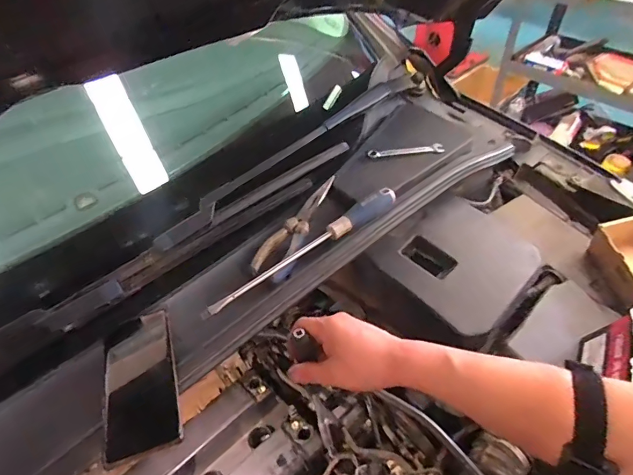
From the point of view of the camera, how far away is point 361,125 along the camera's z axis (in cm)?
81.6

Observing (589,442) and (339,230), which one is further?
(339,230)

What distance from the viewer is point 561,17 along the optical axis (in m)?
2.244

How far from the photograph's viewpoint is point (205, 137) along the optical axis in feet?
2.343

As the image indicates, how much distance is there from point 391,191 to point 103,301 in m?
0.405

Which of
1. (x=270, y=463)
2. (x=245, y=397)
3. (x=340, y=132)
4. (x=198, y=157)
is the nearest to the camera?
(x=270, y=463)

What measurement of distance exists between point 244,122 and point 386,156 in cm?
24.2

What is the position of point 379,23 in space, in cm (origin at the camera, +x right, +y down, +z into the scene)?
(13.6, -46.8, 94.3)

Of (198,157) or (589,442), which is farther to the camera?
(198,157)

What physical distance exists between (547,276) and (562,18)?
2078 mm

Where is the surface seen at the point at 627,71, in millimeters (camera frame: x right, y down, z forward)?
(1312, -703, 1890)

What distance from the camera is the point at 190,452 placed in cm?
59.0

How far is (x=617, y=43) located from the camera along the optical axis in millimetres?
2113

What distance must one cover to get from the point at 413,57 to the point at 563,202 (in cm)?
42.7

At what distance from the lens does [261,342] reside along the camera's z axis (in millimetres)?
674

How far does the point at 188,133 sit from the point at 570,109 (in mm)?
2244

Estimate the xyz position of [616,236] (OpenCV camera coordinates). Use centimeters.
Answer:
(46.9, -0.1, 70.1)

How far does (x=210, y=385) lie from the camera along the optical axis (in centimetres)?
81.8

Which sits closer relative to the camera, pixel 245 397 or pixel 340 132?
pixel 245 397

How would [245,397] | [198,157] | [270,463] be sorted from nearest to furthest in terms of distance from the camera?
[270,463], [245,397], [198,157]

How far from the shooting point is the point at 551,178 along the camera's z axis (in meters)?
0.864

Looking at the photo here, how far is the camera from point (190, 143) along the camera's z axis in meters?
0.718

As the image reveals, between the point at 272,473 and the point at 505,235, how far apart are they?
510mm
